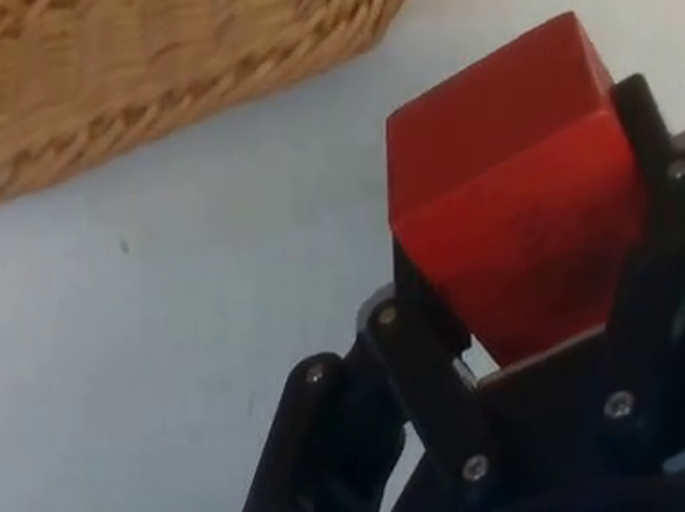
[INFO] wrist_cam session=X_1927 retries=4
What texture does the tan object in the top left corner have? It has a woven texture with a braided, rope-like edge.
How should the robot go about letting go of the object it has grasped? Lower it until it rests steadily on a surface, then open the fingers slowly so it doesn't drop or tip.
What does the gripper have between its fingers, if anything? The gripper is holding a red block.
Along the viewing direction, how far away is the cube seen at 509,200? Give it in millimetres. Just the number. 187
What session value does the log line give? X_1927
